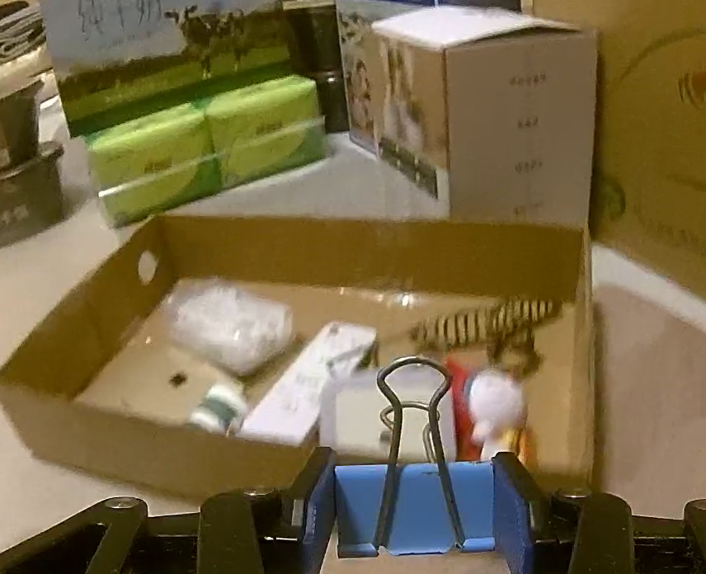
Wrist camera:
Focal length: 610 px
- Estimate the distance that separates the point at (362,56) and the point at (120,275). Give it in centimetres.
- 36.9 cm
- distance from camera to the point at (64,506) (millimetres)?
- 323 mm
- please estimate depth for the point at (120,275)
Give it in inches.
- 17.6 in
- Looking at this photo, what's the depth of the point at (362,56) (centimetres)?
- 65.3 cm
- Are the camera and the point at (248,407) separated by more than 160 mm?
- yes
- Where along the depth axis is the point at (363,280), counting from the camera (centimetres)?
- 46.4 cm
